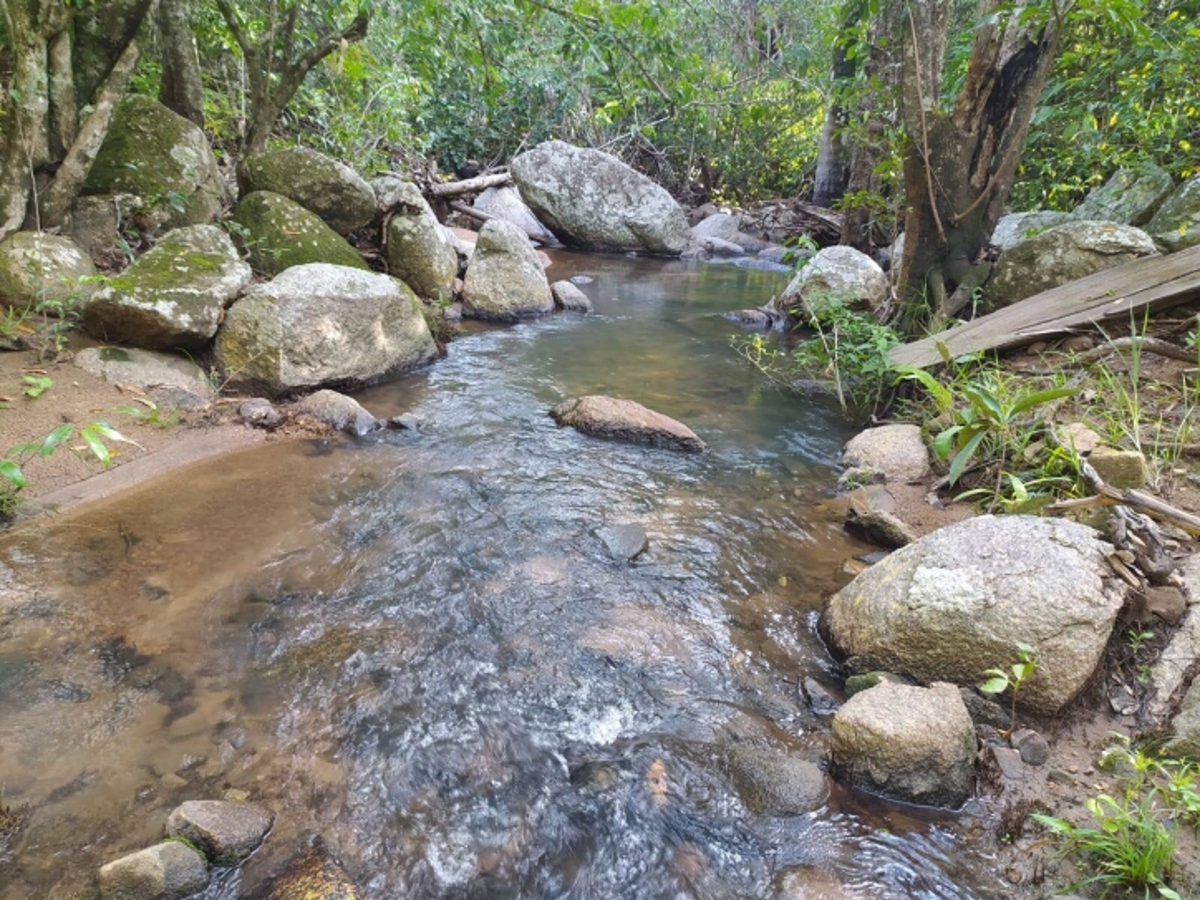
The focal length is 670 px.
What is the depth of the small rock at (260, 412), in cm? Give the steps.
Opposite edges: (237, 409), (283, 417)
Real size ≈ 32.3 cm
Size in pixels = sqrt((283 - 237)^2 + (417 - 409)^2) = 47 px
Distance from the camera = focal length * real size / size in pixels = 670 * 32.3 / 47 = 460.4 cm
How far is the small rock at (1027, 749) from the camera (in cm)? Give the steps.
Opposite edges: (1011, 746), (1049, 746)
Real size ≈ 12.9 cm
Size in pixels = 1049 - 1011 = 38 px
Distance from the camera = focal length * real size / size in pixels = 670 * 12.9 / 38 = 227.4 cm
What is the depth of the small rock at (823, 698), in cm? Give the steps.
Opposite edges: (800, 682), (838, 709)
Real size ≈ 18.2 cm
Size in pixels = sqrt((838 - 800)^2 + (709 - 682)^2) = 47 px
Distance from the camera = focal length * real size / size in pixels = 670 * 18.2 / 47 = 259.4 cm
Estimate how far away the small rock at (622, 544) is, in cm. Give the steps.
Opposite edges: (597, 536), (647, 536)
Real size ≈ 27.6 cm
Size in pixels = 647 - 597 = 50 px
Distance from the camera = focal length * real size / size in pixels = 670 * 27.6 / 50 = 369.8 cm
